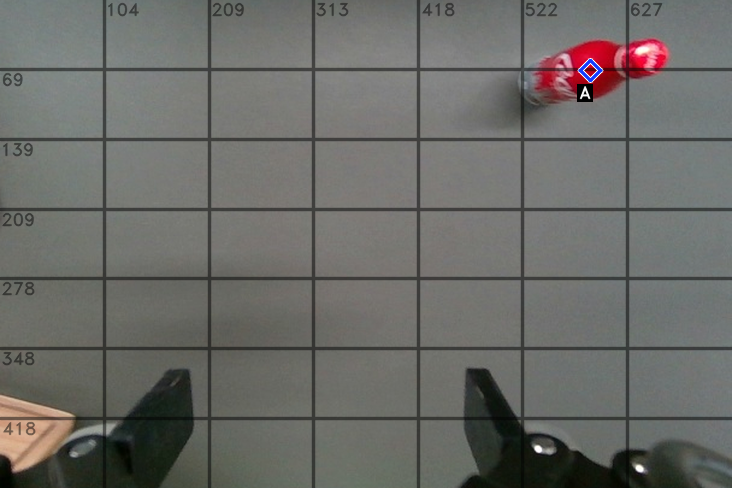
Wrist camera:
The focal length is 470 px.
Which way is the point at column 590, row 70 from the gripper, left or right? Right
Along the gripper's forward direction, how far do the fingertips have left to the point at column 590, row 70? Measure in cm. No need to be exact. 26 cm
